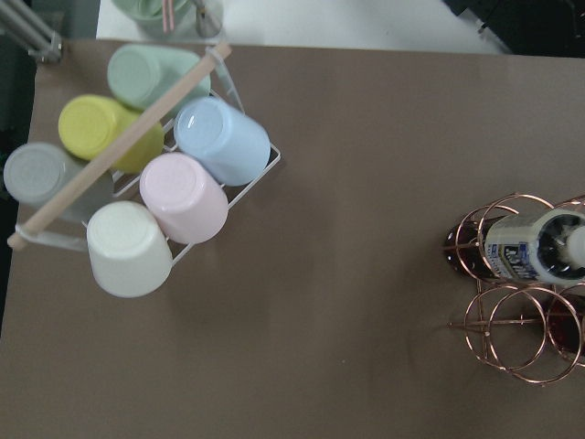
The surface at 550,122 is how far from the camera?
55.4 cm
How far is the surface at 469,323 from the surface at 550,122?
28.5 cm
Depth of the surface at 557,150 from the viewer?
54.7 cm
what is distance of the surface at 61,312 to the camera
54.5 cm
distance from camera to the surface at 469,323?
51.4 cm
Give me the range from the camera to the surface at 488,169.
54.7 cm
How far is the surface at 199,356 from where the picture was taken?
52.5 cm
